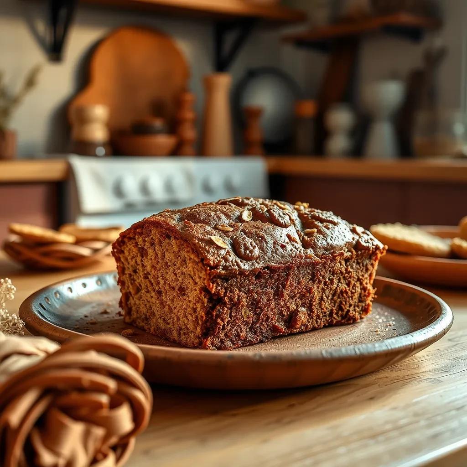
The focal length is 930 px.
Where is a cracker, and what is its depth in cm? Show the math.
Position in the image: (411, 240)
Edge pixels: (370, 229), (450, 250)
Apparent size = √((450 - 370)² + (250 - 229)²) = 83 px
Physical size ≈ 8.7 cm
Depth = focal length × physical size / apparent size = 930 × 8.7 / 83 = 97.5 cm
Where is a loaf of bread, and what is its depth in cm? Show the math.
Position in the image: (244, 272)
Edge pixels: (118, 277), (376, 265)
Apparent size = √((376 - 118)² + (277 - 265)²) = 258 px
Physical size ≈ 21.1 cm
Depth = focal length × physical size / apparent size = 930 × 21.1 / 258 = 76.1 cm
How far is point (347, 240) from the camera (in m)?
0.800
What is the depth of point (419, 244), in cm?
94.8
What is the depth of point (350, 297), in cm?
79.9
